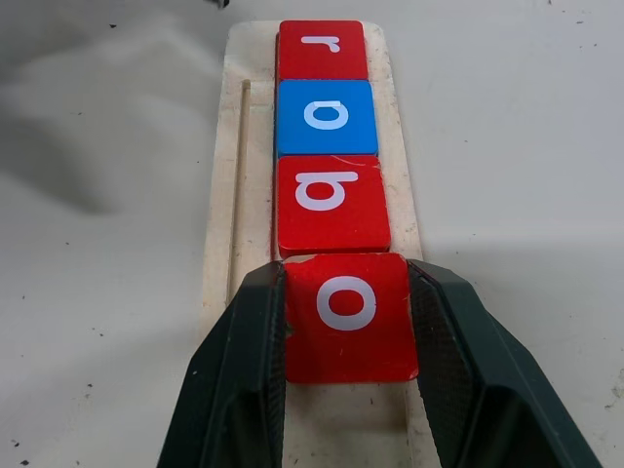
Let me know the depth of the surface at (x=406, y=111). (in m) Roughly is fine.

0.14 m

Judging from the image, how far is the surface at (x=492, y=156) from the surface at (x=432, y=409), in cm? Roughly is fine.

9 cm

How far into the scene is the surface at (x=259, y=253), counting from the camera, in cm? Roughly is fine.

11 cm

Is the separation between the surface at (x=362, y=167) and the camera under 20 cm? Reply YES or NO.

YES

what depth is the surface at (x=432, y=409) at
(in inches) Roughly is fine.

3 in

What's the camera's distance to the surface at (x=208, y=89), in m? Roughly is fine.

0.14 m

